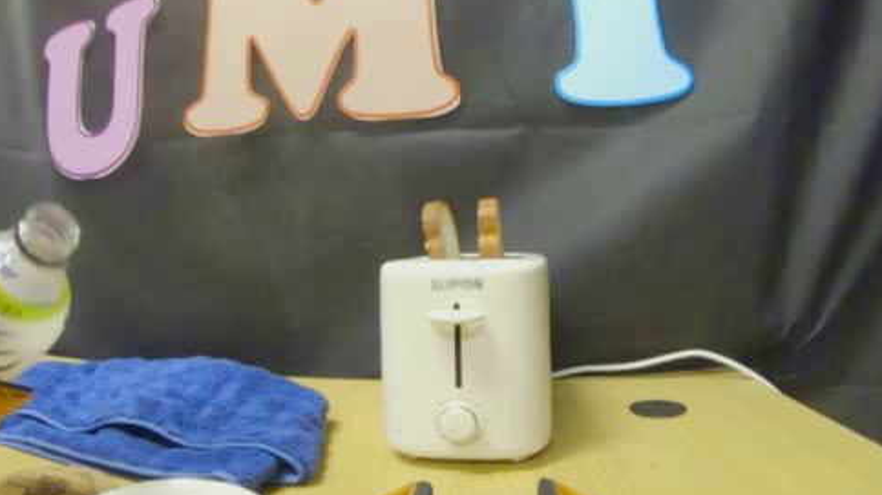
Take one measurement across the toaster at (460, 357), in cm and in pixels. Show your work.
Real size ≈ 13.7 cm
Endpoints: (382, 359), (550, 355)
Size in pixels = √((550 - 382)² + (359 - 355)²) = 168 px
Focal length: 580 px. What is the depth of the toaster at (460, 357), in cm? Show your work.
Distance from the camera = focal length · real size / size in pixels = 580 · 13.7 / 168 = 47.3 cm
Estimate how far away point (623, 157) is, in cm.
76.8
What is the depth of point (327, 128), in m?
0.79
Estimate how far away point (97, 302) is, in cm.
81.9
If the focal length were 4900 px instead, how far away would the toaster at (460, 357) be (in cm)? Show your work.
Distance from the camera = focal length · real size / size in pixels = 4900 · 13.7 / 168 = 399.6 cm
